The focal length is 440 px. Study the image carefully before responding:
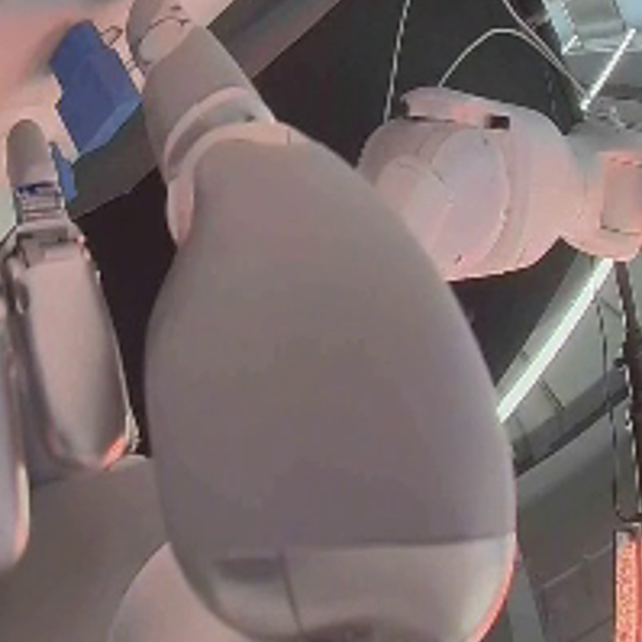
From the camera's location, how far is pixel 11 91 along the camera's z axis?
0.313ft

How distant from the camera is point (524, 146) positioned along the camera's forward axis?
0.941ft

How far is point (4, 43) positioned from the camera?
2.95 inches

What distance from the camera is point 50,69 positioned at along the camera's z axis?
10.3 centimetres

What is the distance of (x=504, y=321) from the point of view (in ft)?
4.44

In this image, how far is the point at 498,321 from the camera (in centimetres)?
133.9

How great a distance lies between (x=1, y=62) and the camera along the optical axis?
0.261ft
